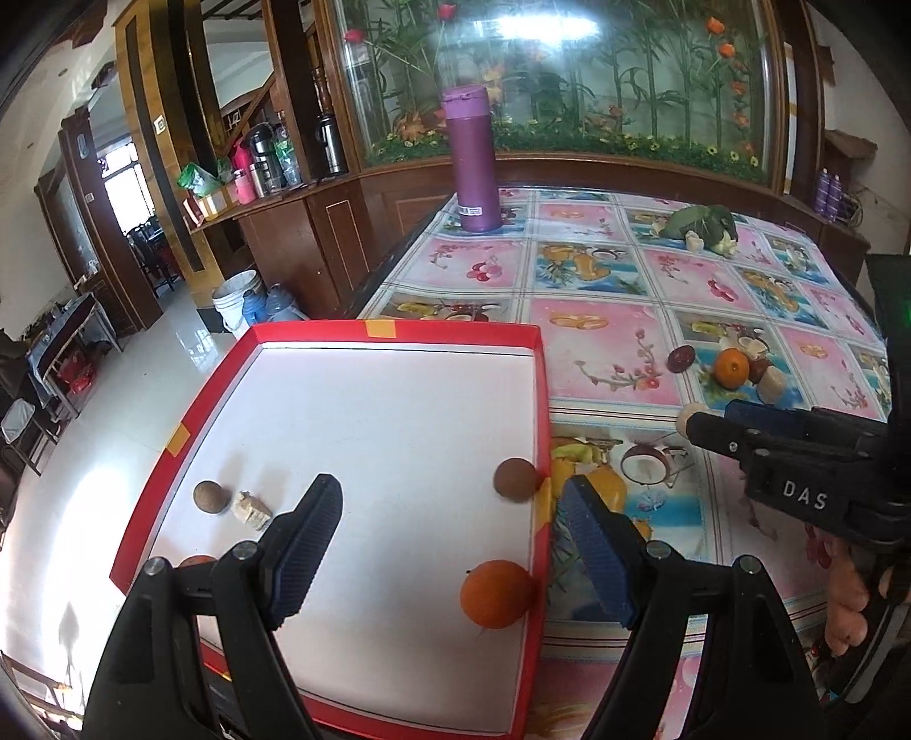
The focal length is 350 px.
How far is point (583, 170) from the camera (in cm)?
104.4
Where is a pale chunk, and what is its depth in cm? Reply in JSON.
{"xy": [252, 511], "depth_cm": 16.8}
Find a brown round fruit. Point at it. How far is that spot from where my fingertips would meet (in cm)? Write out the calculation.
Where the fingertips would meet: pixel (451, 476), depth ≈ 13.1 cm
Brown round fruit: pixel (516, 480), depth ≈ 17.6 cm
Ahead = object depth − fingertip depth = 17.6 − 13.1 = 4.5 cm
Right of the fingertips ≈ 3.3 cm
Down from the fingertips ≈ 1.5 cm
Distance = √(ahead² + right² + down²) = √(4.5² + 3.3² + 1.5²) = 5.8 cm
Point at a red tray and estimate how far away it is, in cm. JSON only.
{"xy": [365, 329], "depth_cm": 27.7}
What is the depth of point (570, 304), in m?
0.319
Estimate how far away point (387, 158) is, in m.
1.209
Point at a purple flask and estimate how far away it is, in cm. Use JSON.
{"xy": [473, 160], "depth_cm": 40.6}
